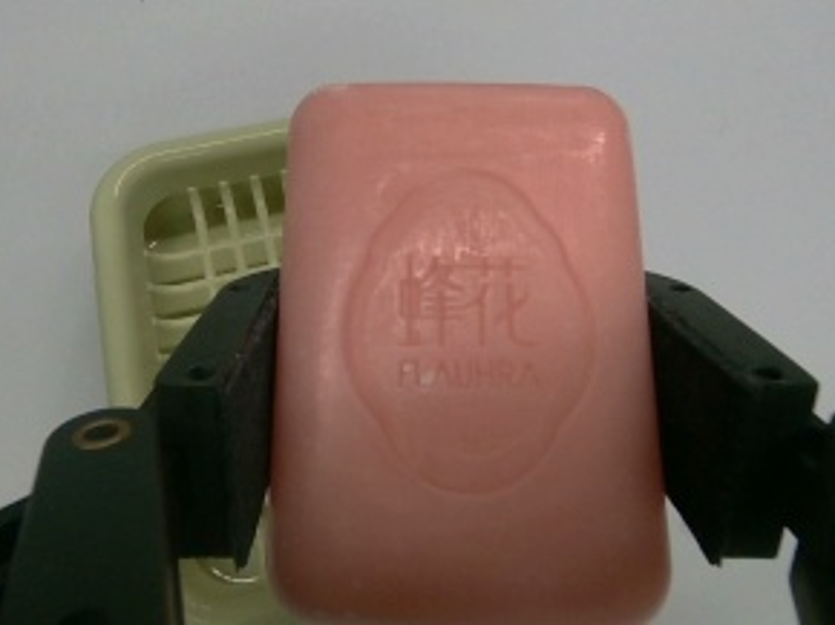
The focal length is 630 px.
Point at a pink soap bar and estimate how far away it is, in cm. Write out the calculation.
Pixel: (467, 502)
Endpoints: (280, 355), (649, 355)
Apparent size = 649 - 280 = 369 px
True size ~ 4.8 cm
Depth = focal length * true size / apparent size = 630 * 4.8 / 369 = 8.2 cm
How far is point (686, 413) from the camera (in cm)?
7.7
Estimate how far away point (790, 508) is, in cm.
7.0
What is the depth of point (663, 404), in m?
0.082
